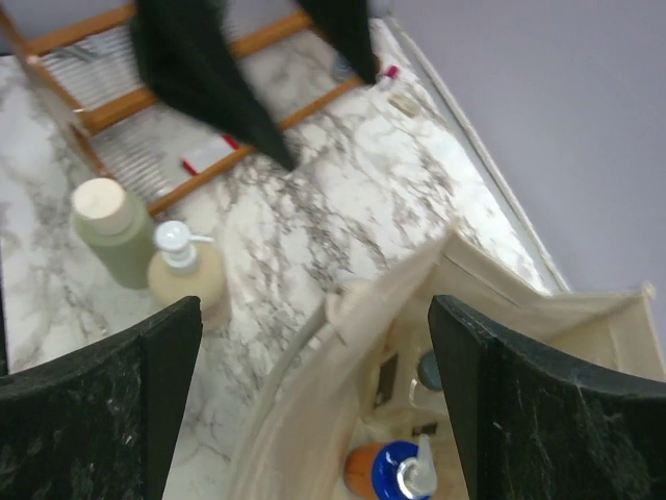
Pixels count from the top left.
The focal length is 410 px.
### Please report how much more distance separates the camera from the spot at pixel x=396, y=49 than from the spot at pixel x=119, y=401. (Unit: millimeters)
721

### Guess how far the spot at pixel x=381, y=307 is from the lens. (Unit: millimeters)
272

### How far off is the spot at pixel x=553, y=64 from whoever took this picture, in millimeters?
565

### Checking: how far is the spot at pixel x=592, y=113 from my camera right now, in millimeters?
532

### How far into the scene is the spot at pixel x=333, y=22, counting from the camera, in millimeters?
223

